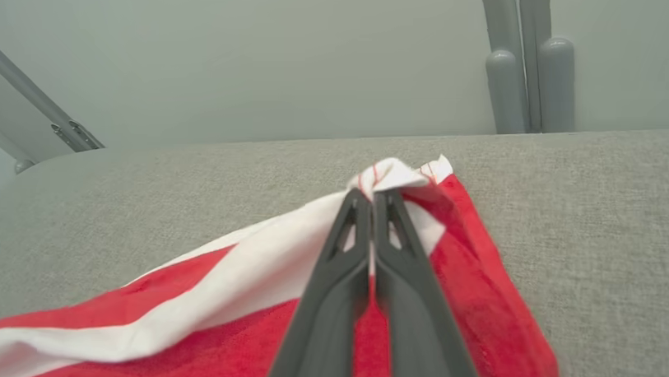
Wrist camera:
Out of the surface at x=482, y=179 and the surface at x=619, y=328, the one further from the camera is the surface at x=482, y=179.
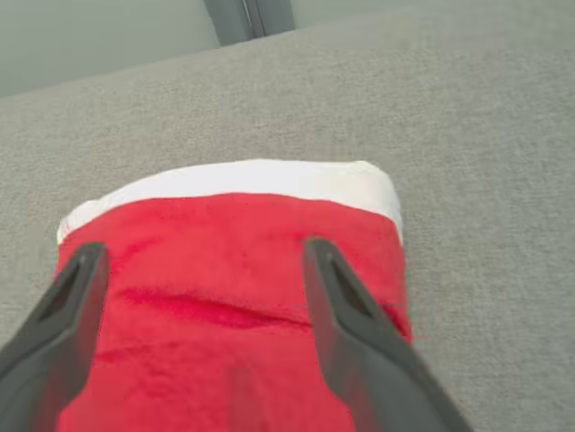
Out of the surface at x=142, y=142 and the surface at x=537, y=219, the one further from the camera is the surface at x=142, y=142.
